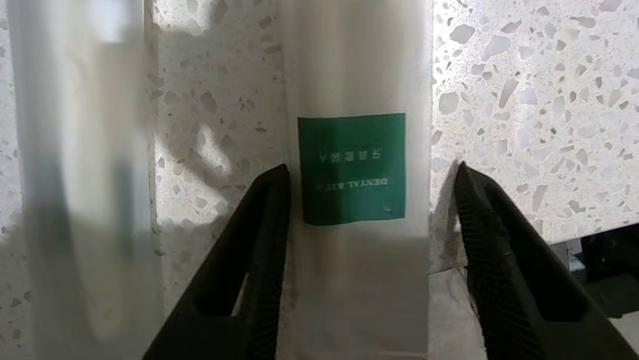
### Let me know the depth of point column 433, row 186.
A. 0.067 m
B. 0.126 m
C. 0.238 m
B.

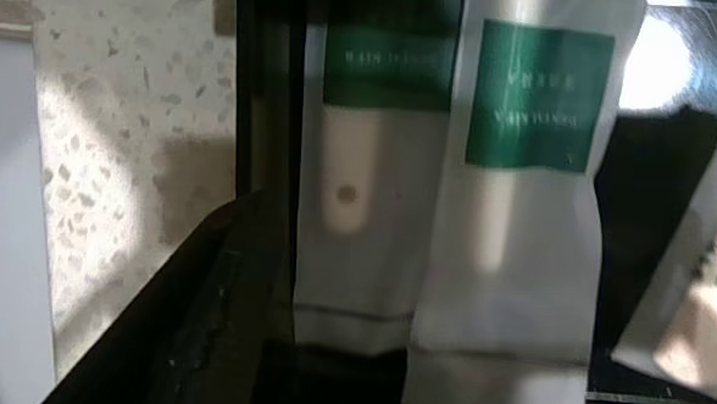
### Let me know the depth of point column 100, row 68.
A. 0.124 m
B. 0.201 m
B.

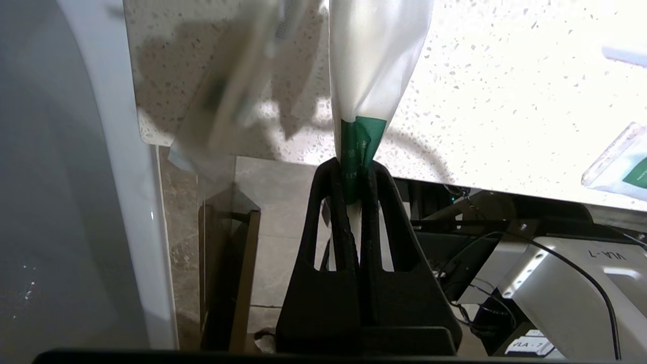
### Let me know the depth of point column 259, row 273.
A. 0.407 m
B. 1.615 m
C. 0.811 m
B.

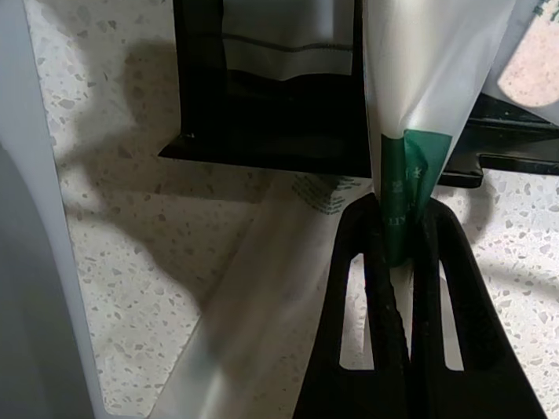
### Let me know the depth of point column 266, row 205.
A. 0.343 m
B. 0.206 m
B.

